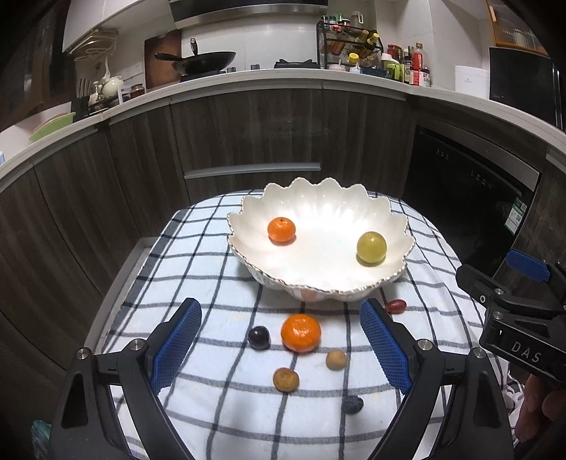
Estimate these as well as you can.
> what is distance of pixel x=396, y=293 to the camera
(Unit: centimetres) No need to be exact.
Around 28cm.
> What's the z-distance of pixel x=161, y=246 from the camera, in centimetres? No need to be exact.
That's 37cm.
> Would you say pixel x=263, y=382 lies more than 8cm from where the camera is? (Y/N)
Y
> Find out if pixel x=314, y=372 is farther than 10cm from the camera
(Y/N)
Y
